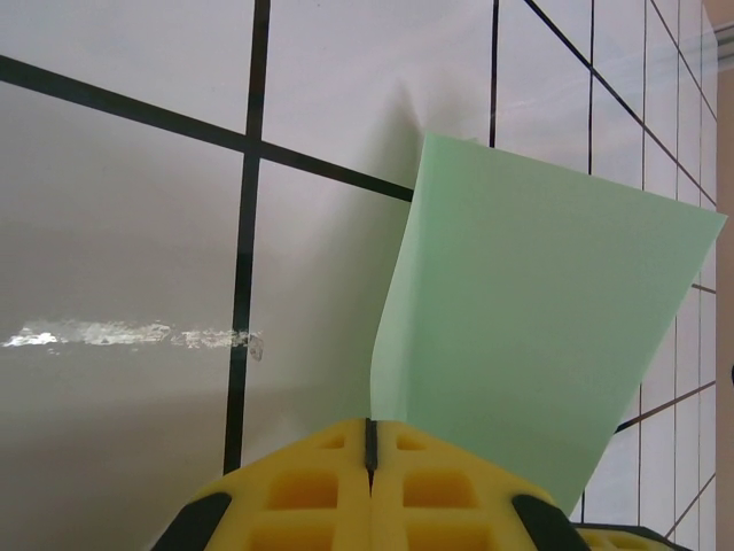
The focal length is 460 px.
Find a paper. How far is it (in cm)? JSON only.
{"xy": [544, 276], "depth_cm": 12.3}
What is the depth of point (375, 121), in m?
0.13
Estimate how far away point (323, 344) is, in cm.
11.3
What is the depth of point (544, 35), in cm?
20.4
